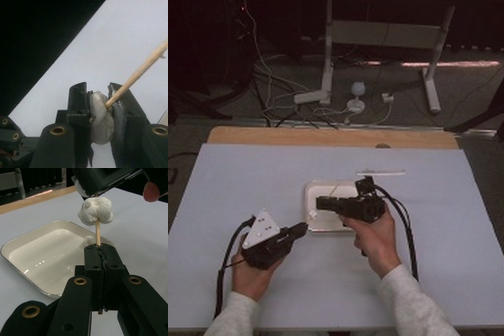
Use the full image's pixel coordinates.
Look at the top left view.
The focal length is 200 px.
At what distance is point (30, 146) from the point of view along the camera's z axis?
15.3cm

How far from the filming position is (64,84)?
0.397 meters

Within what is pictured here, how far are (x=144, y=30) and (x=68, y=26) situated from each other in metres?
0.692

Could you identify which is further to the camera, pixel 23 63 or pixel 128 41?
pixel 23 63

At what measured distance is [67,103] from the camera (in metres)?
0.356

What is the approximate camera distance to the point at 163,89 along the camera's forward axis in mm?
255

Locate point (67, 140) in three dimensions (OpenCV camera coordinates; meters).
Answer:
(-0.006, 0.019, 0.066)

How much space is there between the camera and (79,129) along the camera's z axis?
0.081m

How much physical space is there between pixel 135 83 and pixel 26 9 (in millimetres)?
746

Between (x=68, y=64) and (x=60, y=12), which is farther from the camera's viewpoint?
(x=60, y=12)

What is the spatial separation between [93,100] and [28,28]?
0.873 meters

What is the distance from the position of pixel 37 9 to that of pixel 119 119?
0.910m

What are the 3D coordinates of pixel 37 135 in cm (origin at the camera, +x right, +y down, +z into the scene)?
(-8.4, 9.3, 35.3)

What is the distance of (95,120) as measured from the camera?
9.2 centimetres

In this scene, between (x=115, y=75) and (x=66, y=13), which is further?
(x=66, y=13)

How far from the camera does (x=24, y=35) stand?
2.934ft

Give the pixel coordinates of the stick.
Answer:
(145,64)

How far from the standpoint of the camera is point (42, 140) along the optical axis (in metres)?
0.066
